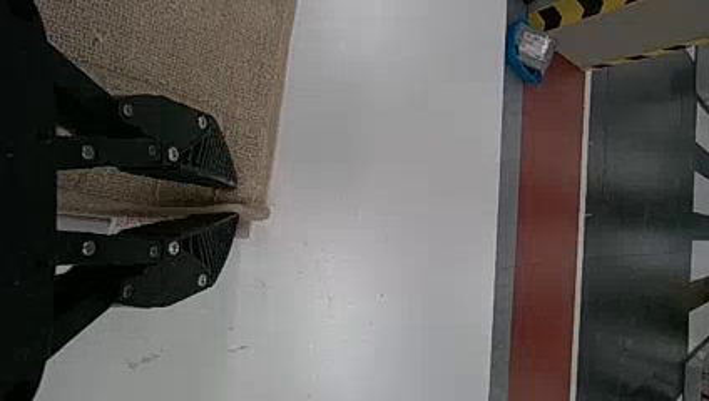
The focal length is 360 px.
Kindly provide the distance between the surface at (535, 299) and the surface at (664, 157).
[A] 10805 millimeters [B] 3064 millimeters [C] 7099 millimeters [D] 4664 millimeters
[B] 3064 millimeters
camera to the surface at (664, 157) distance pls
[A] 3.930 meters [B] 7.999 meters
[A] 3.930 meters
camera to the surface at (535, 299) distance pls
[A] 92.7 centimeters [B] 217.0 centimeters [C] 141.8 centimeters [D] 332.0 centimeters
[B] 217.0 centimeters
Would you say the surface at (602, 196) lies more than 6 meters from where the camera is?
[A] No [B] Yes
[A] No
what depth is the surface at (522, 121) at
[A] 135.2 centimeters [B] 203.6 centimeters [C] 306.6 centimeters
[B] 203.6 centimeters
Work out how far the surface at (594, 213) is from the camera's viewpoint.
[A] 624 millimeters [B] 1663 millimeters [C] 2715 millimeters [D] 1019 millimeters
[C] 2715 millimeters
